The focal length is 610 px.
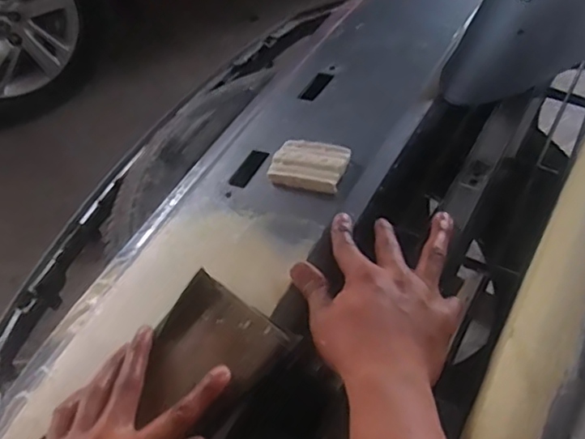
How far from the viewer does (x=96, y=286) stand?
1.884 feet

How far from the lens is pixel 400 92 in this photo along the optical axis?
2.112ft

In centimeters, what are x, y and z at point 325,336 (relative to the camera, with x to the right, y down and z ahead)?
(2.3, 8.3, 43.1)

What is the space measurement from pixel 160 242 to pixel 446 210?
260mm

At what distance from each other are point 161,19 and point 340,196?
176.7 cm

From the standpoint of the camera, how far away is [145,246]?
22.30 inches

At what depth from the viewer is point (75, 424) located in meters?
0.421

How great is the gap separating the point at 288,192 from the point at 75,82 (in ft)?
5.702

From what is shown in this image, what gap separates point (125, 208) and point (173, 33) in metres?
1.590

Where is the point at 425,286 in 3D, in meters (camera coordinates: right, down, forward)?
(0.100, 0.050, 0.456)

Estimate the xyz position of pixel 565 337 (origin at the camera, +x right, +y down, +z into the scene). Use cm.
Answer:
(18.8, 8.1, 41.7)

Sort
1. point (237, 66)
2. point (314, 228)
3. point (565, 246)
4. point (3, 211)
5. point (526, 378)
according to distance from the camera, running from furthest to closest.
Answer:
point (3, 211), point (237, 66), point (314, 228), point (565, 246), point (526, 378)

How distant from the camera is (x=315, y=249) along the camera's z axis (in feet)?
1.682

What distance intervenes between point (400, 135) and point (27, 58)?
1713 mm

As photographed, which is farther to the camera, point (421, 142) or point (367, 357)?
point (421, 142)

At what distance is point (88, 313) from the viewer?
553 mm

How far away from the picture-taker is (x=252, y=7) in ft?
6.869

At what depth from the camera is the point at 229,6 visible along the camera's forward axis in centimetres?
210.0

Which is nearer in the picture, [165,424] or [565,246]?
[165,424]

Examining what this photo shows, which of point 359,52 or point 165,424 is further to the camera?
point 359,52

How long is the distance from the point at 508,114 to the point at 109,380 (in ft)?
1.440

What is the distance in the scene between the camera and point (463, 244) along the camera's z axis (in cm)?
50.7

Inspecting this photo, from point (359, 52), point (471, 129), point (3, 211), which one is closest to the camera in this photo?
point (471, 129)
